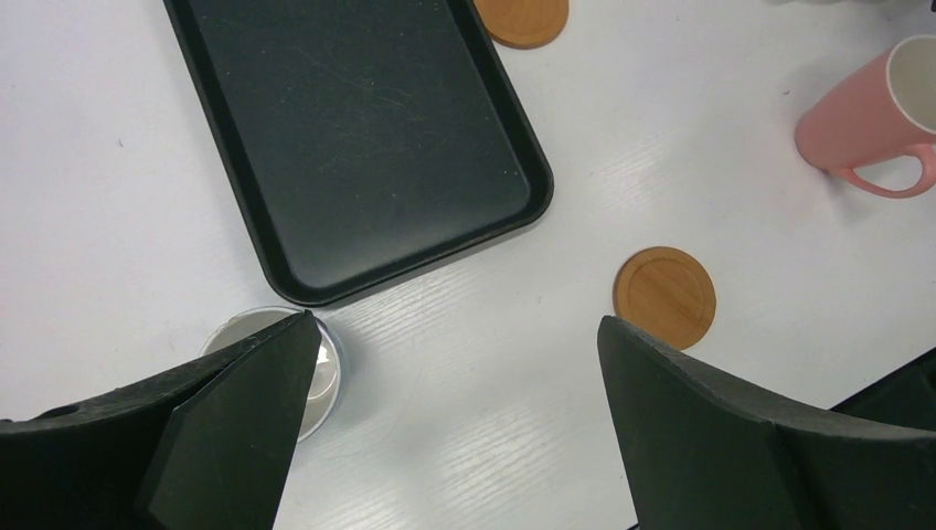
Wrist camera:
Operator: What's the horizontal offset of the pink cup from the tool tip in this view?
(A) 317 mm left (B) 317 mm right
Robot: B
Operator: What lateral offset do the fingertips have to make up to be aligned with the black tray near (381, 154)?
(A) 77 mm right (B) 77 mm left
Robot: B
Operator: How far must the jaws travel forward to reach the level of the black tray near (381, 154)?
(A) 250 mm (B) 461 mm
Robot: A
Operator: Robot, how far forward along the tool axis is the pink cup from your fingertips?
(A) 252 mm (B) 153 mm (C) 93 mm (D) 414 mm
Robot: A
